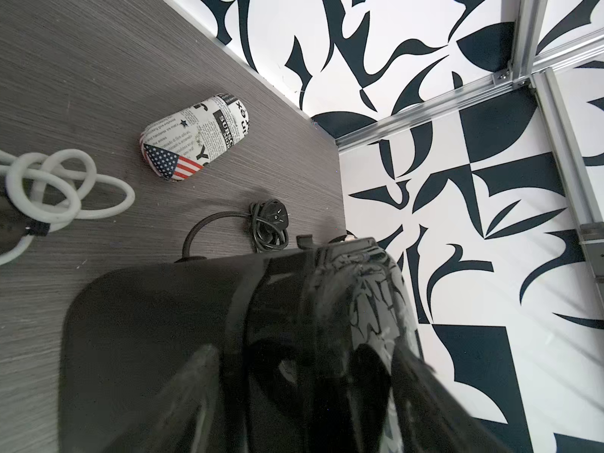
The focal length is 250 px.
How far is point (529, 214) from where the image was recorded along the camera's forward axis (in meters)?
0.518

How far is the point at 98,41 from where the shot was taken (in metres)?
0.244

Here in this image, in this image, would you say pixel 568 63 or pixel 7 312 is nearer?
pixel 7 312

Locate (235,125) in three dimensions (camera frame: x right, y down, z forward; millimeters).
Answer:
(-89, -127, 336)

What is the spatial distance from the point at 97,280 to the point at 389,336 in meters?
0.236

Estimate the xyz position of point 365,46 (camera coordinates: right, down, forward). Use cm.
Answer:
(11.9, -31.7, 46.8)

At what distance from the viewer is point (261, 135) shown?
17.24 inches

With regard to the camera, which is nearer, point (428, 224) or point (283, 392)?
point (283, 392)

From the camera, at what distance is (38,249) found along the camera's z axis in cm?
19.0

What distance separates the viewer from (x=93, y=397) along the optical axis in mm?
159

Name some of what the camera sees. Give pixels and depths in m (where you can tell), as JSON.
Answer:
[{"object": "white cord", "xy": [46, 184]}, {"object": "newsprint case", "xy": [195, 136], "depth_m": 0.278}]

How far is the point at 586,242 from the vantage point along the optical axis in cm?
45.9

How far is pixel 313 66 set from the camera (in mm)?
500

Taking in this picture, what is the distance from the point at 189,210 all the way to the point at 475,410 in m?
0.654

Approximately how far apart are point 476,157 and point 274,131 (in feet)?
1.510

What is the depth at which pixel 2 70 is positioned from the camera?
0.186 m

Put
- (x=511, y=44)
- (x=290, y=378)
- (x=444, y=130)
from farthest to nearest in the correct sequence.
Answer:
1. (x=444, y=130)
2. (x=511, y=44)
3. (x=290, y=378)

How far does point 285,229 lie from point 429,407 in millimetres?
348
